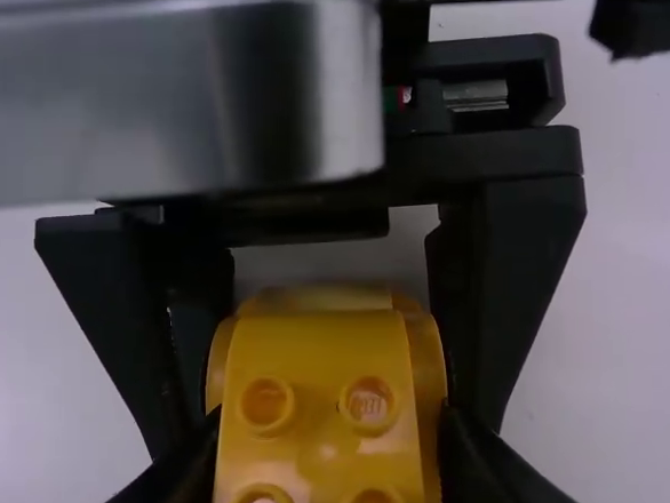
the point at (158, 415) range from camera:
0.09 meters.
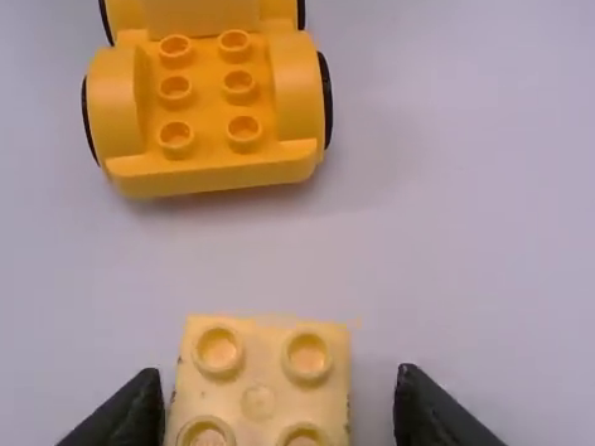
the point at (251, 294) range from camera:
0.12 meters.
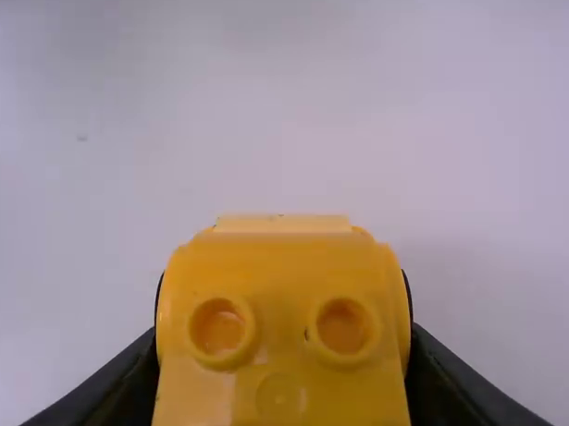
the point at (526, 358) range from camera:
0.12 meters.
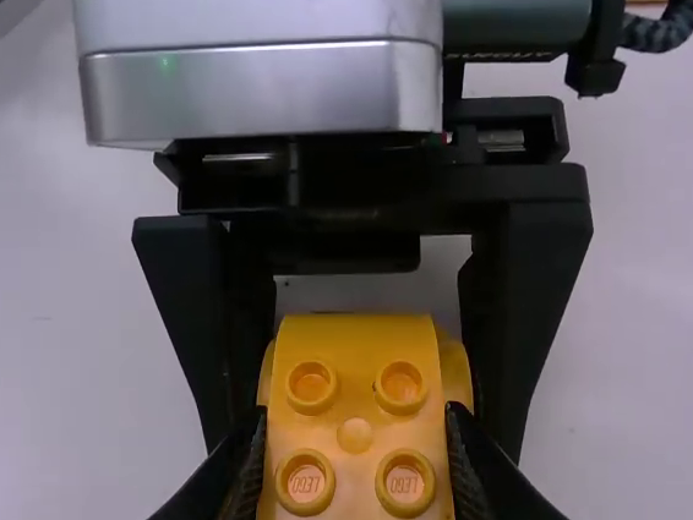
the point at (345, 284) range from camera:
0.18 meters.
